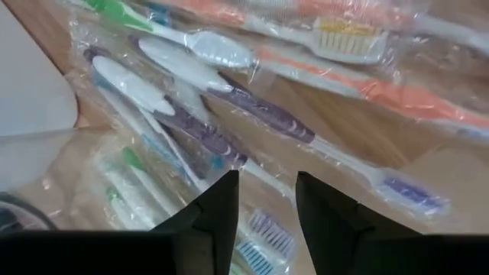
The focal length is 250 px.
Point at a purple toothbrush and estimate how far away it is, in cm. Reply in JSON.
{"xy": [252, 111], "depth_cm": 14.0}
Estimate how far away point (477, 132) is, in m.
0.106
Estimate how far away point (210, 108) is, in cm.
15.0
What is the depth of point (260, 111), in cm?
13.8
